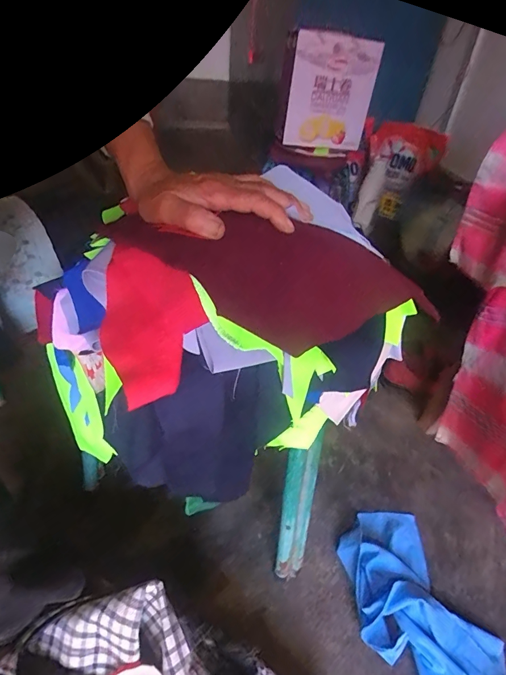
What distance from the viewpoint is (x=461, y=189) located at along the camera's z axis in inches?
36.96

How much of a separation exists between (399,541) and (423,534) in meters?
0.056

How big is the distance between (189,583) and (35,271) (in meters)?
0.513

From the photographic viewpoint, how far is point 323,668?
1.733ft

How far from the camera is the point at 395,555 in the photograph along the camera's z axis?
2.035 feet

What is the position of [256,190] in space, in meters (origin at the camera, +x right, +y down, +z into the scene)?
(0.003, -0.127, 0.339)

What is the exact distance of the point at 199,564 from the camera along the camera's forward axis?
62.7cm

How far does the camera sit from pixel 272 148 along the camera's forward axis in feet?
4.502

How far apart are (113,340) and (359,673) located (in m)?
0.558

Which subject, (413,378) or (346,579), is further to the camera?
(413,378)

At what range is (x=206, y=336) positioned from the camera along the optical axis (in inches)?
11.56

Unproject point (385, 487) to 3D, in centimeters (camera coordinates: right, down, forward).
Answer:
(24.7, 27.9, 72.9)

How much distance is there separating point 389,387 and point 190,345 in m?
0.667

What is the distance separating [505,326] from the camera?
57.8 centimetres

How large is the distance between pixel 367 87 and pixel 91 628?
1452 millimetres

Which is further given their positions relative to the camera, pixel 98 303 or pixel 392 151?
pixel 392 151

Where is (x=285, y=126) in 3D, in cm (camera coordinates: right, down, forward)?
(10.9, -70.3, 130.5)

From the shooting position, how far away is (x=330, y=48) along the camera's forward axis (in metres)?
1.188

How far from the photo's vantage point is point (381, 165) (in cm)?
134.6

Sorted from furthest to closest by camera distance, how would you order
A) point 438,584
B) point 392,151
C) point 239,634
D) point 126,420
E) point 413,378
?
point 392,151
point 413,378
point 438,584
point 239,634
point 126,420

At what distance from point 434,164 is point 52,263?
1.062m

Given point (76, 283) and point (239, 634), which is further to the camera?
point (239, 634)

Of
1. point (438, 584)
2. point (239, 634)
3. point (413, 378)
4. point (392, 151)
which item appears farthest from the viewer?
point (392, 151)
